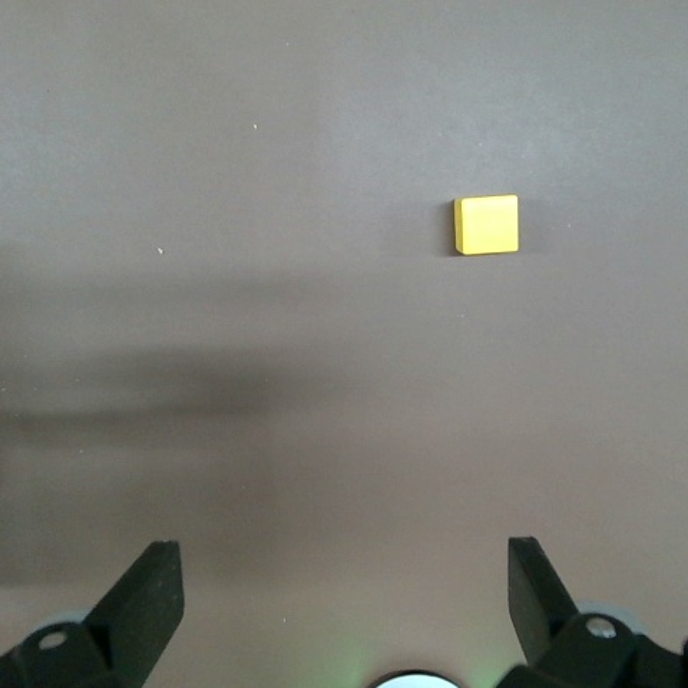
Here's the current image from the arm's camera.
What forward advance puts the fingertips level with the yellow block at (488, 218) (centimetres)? about 34.0 centimeters
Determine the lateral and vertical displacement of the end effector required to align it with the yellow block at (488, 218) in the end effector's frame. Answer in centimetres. right by 10.7 centimeters, then up by 13.3 centimeters
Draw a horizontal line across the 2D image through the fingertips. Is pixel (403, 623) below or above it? below
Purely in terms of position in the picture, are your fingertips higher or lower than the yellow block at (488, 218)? lower
